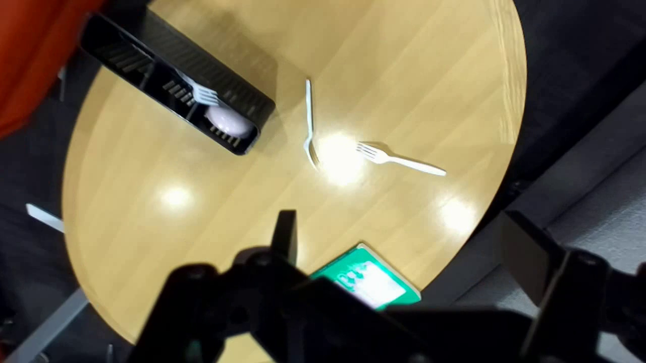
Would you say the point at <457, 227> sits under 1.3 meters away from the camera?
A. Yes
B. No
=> A
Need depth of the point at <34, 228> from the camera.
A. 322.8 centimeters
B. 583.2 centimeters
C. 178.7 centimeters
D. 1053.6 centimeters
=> C
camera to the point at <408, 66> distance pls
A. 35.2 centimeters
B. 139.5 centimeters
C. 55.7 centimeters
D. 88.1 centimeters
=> C
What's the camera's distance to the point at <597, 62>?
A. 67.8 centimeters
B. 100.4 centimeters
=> B
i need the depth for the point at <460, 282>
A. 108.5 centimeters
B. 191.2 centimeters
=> A
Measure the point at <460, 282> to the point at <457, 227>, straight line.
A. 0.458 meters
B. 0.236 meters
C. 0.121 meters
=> A
